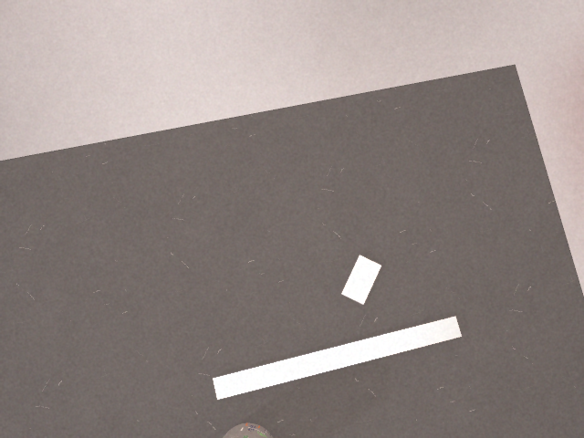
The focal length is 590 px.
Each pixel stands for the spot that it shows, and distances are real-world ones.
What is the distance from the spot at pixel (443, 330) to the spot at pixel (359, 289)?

106 mm

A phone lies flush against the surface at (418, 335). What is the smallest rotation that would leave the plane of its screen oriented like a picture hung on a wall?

90°

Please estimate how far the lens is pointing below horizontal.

78°

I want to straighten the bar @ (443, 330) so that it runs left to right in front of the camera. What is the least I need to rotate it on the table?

14°

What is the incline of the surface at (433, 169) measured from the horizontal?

0°

